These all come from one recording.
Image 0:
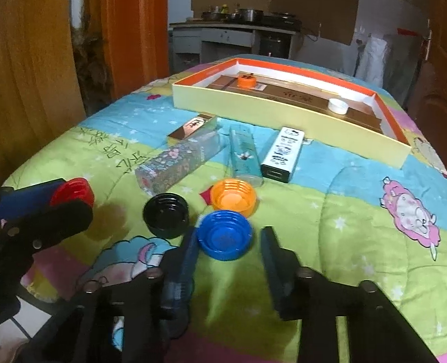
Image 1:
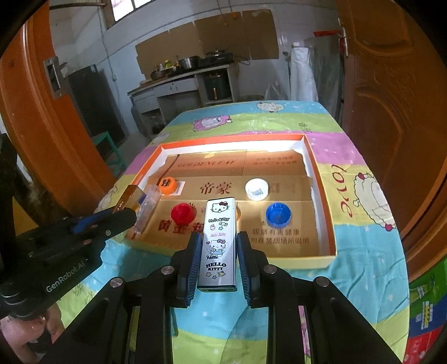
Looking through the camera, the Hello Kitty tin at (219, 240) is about 12.0 centimetres away.
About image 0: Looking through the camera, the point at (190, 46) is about 172.7 centimetres away.
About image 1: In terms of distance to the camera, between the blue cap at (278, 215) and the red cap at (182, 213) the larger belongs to the red cap.
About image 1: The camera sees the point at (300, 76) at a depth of 100.2 centimetres.
